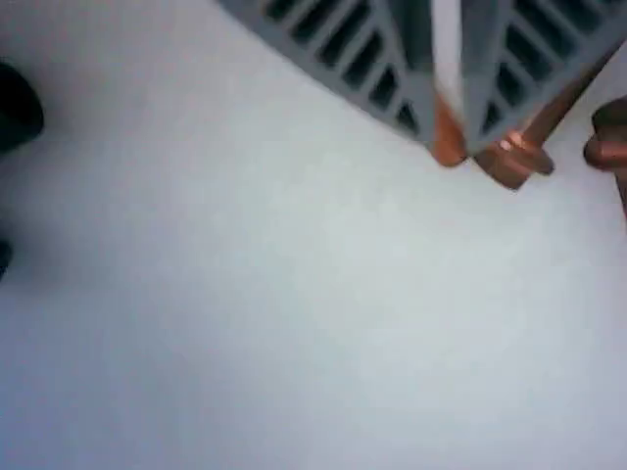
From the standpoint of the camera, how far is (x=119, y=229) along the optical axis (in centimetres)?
23.3

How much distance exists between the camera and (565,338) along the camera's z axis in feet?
0.739

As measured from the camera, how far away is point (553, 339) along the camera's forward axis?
225mm

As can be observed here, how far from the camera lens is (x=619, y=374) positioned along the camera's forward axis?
0.219 meters

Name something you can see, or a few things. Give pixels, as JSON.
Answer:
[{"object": "copper bolt", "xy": [513, 162]}]
